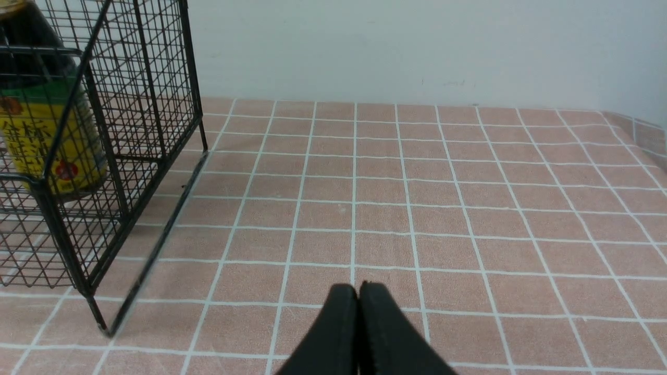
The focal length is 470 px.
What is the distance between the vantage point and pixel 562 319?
97mm

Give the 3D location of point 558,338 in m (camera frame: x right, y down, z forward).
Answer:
(0.042, 0.027, 0.089)

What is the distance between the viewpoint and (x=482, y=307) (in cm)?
34.5

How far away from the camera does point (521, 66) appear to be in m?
0.583

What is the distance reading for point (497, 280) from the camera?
1.196ft

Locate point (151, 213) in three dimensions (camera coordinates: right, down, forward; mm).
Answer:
(-161, 19, 421)

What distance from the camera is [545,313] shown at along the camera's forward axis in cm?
9.9

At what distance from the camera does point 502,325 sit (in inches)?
4.15

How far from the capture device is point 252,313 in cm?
33.1

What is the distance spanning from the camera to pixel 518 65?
0.582 metres

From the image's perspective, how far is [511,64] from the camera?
58.2cm

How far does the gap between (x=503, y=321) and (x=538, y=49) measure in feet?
1.794

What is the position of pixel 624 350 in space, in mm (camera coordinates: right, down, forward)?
(52, 28, 84)
